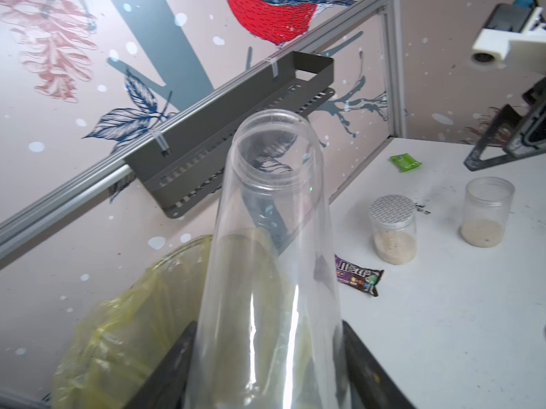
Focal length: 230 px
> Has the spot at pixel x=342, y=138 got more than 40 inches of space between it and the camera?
No
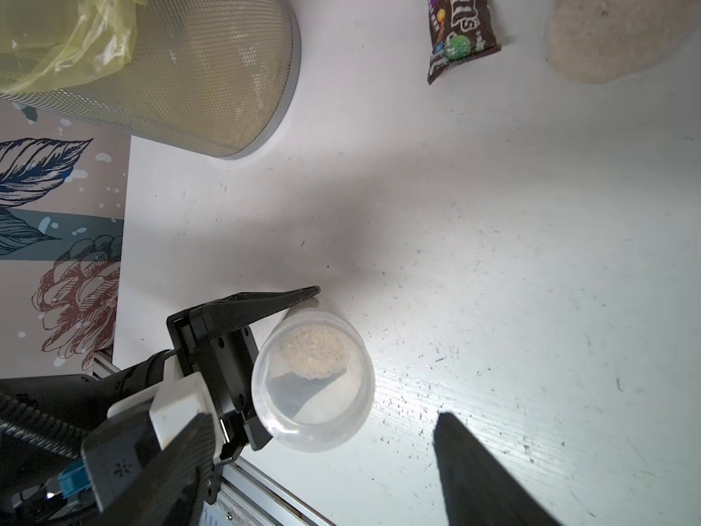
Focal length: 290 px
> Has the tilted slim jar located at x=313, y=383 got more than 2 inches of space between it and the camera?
Yes
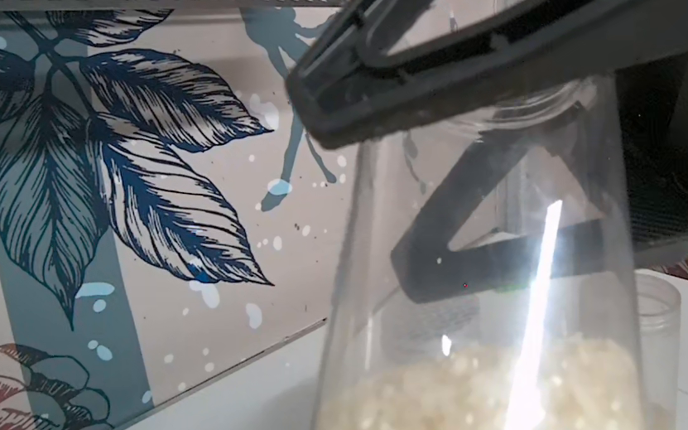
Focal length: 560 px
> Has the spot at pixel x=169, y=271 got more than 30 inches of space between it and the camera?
No
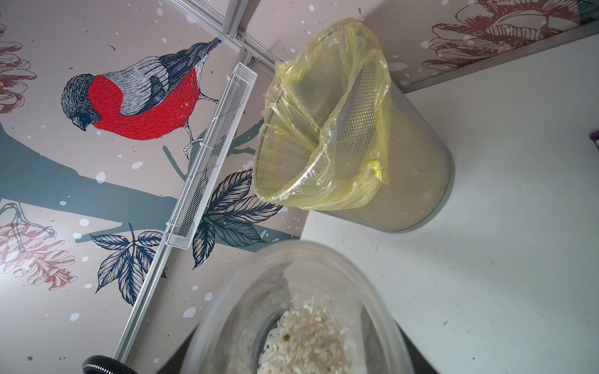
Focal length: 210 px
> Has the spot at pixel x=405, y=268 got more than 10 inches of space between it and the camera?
Yes
